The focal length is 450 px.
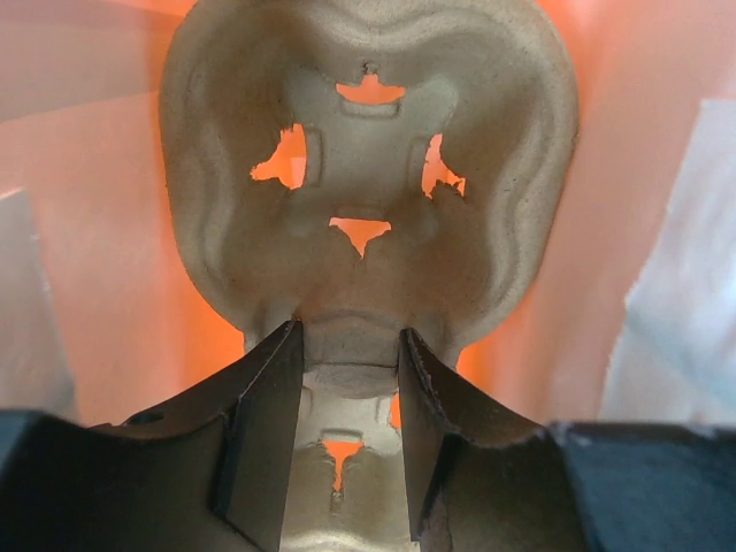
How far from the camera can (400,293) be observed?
0.484 ft

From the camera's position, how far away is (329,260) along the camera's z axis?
15.3 cm

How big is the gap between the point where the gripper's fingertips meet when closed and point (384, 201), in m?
0.048

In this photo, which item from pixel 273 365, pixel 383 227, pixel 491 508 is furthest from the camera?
pixel 383 227

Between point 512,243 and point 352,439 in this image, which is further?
point 352,439

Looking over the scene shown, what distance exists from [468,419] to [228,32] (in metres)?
0.097

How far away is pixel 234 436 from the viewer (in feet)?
0.245

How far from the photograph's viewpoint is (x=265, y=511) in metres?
0.098

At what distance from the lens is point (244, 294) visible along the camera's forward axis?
13.9 centimetres

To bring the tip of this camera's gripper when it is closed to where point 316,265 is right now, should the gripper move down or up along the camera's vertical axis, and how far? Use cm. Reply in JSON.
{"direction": "up", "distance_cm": 2.2}

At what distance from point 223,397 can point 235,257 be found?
2.41 inches

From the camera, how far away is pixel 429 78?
0.408ft

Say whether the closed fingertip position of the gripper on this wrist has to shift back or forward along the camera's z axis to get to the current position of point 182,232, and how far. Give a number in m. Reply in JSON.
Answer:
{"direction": "back", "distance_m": 0.026}

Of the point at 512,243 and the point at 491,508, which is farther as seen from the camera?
the point at 512,243

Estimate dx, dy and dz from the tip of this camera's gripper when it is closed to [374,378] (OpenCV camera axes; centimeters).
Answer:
(0.8, 1.5, -0.1)

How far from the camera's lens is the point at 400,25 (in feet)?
0.328

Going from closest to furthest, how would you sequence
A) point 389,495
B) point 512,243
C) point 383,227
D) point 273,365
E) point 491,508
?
point 491,508 → point 273,365 → point 512,243 → point 383,227 → point 389,495

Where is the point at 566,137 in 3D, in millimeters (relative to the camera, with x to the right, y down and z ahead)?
(49, -35, 109)

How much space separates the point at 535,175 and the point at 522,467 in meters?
0.093

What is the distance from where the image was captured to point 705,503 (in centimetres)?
2.9

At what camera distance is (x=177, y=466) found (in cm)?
5.3

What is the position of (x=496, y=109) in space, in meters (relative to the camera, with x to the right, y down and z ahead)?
(0.035, -0.045, 0.119)

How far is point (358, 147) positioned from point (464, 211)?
41mm

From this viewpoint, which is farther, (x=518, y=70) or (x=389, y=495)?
(x=389, y=495)

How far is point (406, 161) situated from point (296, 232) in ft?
0.146

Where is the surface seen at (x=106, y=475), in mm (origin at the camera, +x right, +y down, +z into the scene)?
(-26, 19, 44)
